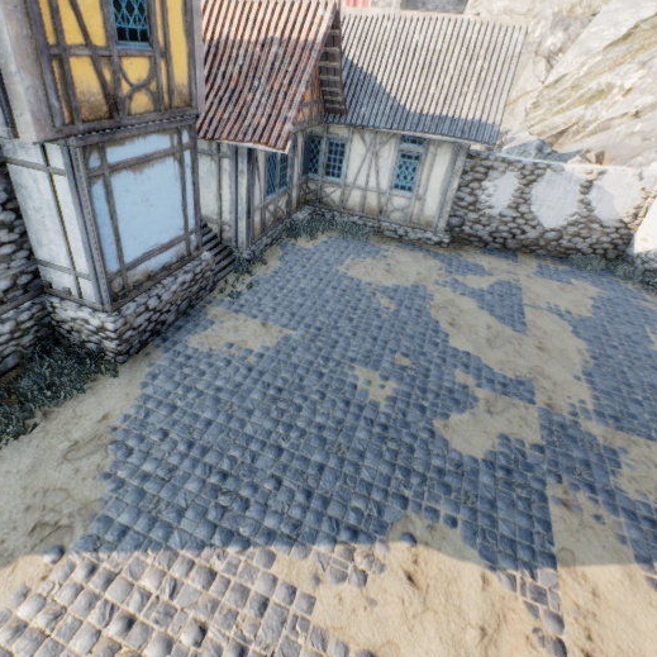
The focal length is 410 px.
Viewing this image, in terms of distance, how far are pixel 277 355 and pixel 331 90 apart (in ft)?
27.4

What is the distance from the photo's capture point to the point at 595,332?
10.7m

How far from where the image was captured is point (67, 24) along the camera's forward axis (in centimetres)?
497

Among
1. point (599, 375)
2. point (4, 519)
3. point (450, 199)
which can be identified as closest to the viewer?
point (4, 519)

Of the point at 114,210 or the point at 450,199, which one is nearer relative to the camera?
the point at 114,210

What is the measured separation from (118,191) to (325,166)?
350 inches

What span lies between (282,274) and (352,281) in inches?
77.0

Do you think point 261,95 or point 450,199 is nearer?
point 261,95

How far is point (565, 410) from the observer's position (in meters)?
8.15

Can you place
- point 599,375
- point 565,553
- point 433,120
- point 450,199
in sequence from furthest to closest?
1. point 450,199
2. point 433,120
3. point 599,375
4. point 565,553

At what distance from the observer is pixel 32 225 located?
6618 mm

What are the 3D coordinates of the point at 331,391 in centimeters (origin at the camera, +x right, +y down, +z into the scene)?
(1, 118, 770)

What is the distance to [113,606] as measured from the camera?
4.46 m

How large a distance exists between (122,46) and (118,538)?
7049 mm

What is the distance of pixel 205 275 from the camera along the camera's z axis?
372 inches

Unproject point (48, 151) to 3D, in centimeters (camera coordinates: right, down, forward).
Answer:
(-420, -266, 567)

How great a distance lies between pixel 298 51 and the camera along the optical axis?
935 cm

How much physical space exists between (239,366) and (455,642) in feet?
17.2

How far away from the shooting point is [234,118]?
942 cm

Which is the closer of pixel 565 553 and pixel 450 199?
pixel 565 553

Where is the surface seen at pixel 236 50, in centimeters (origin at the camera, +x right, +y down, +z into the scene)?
(-230, -686, 961)

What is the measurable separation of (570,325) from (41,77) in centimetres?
1188

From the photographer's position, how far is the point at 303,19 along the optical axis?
9.33 metres
